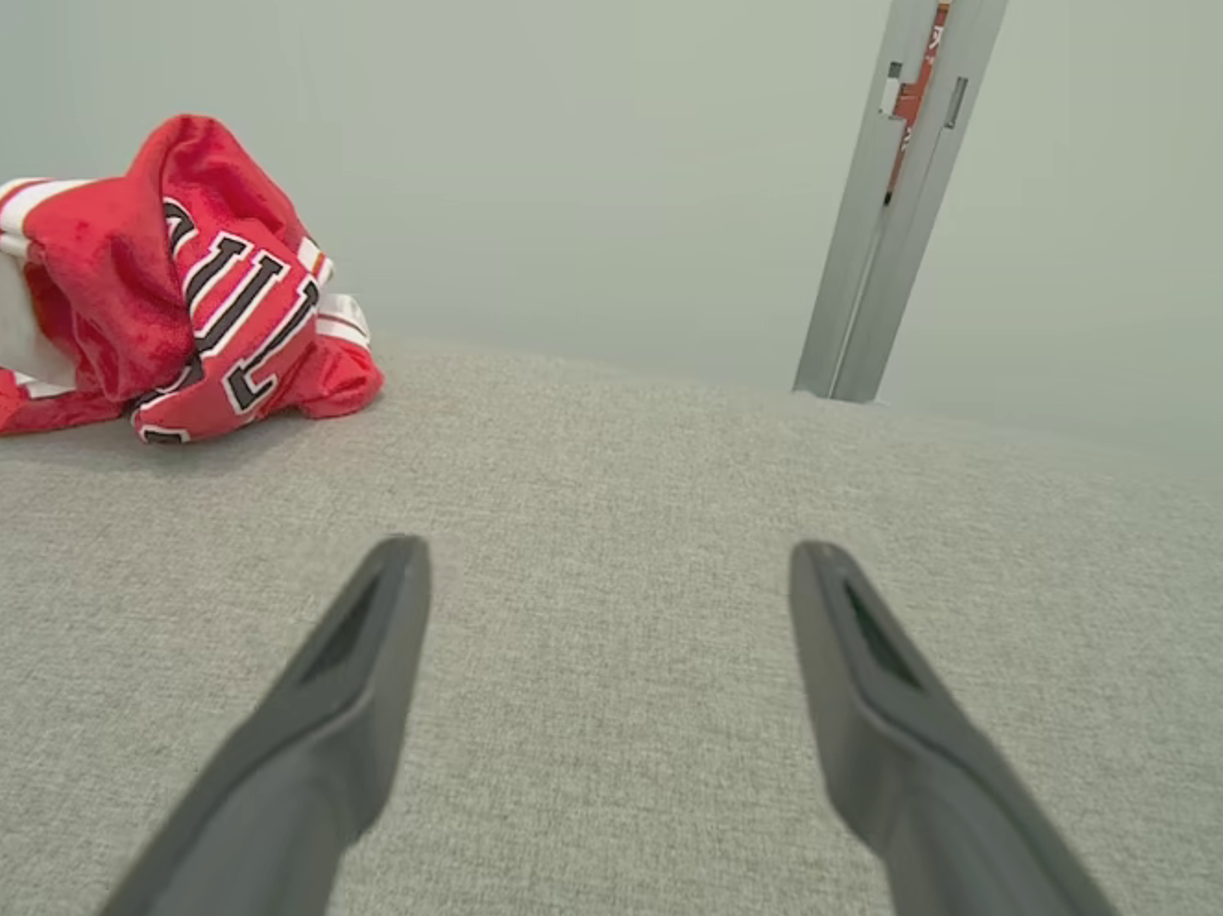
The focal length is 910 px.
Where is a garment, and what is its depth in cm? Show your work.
Pixel: (133, 303)
Endpoints: (84, 181), (186, 440)
Apparent size = √((186 − 84)² + (440 − 181)²) = 278 px
Real size ≈ 9.2 cm
Depth = focal length × real size ÷ apparent size = 910 × 9.2 ÷ 278 = 30.1 cm
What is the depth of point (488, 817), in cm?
21.9
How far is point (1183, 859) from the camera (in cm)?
22.8
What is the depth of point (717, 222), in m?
0.71
